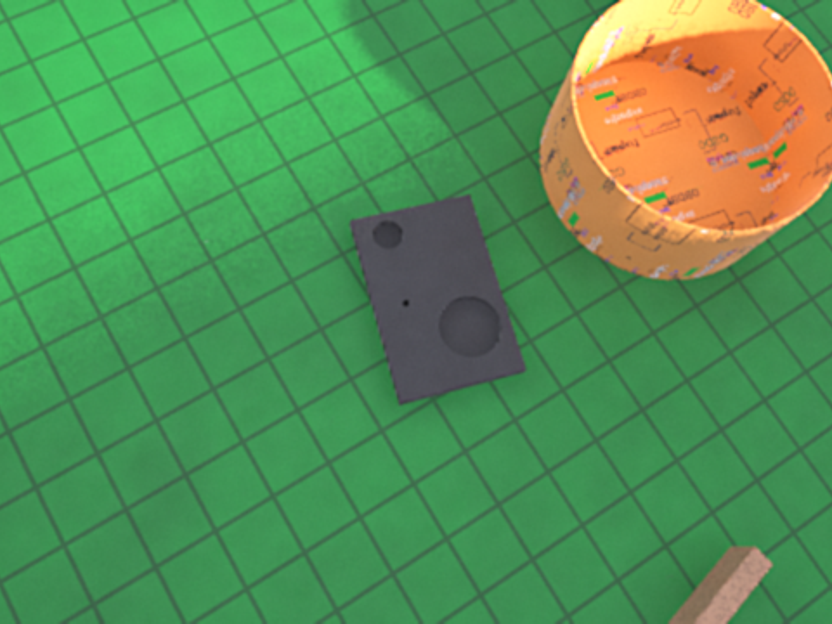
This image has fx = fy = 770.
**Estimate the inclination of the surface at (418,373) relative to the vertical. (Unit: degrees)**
90

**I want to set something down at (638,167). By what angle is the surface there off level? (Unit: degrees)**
0

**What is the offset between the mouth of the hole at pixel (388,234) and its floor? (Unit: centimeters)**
0.7

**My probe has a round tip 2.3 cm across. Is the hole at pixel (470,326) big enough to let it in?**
Yes

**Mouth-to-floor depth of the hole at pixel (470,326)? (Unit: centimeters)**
0.5

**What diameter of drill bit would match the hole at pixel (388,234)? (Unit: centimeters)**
1.9

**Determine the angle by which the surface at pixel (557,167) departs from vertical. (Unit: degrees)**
0

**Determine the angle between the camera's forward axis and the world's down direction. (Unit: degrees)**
18

